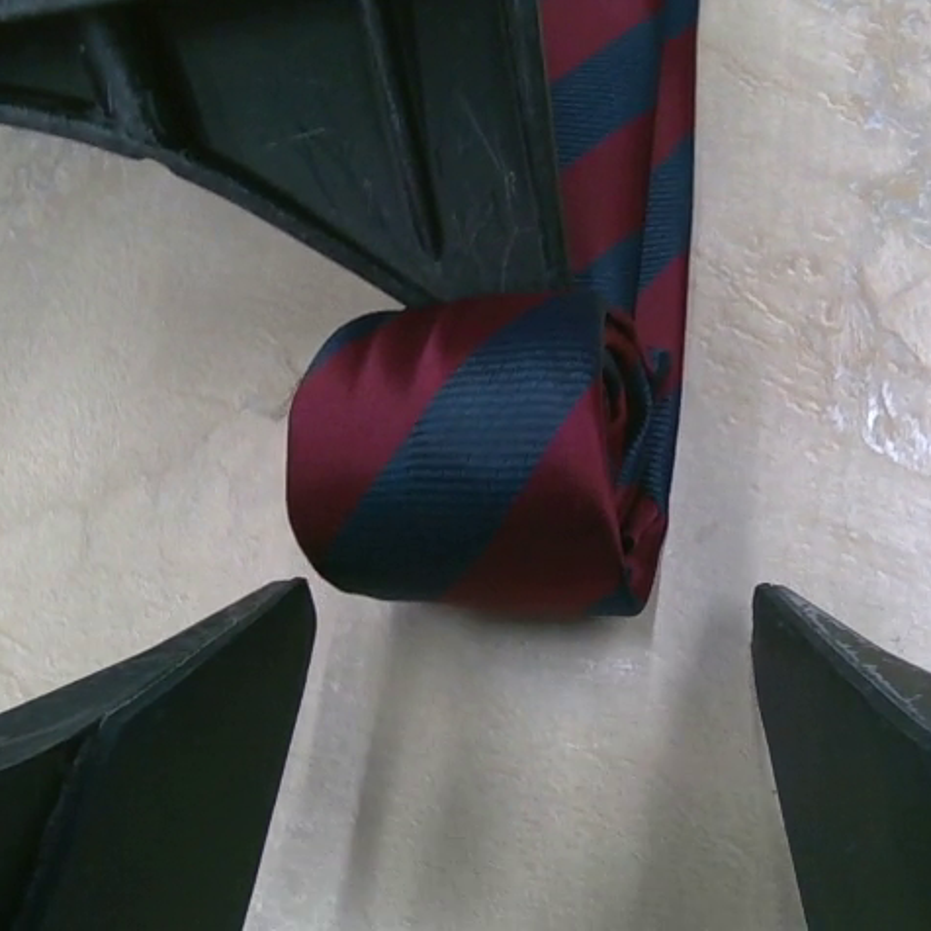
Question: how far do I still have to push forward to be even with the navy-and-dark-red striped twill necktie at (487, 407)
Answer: Around 6 millimetres forward.

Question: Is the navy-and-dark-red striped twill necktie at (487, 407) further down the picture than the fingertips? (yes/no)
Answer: No.

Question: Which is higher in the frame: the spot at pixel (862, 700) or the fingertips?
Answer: In the frame, the fingertips appear higher than the spot at pixel (862, 700).

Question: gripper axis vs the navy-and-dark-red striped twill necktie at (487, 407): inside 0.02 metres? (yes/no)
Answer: no

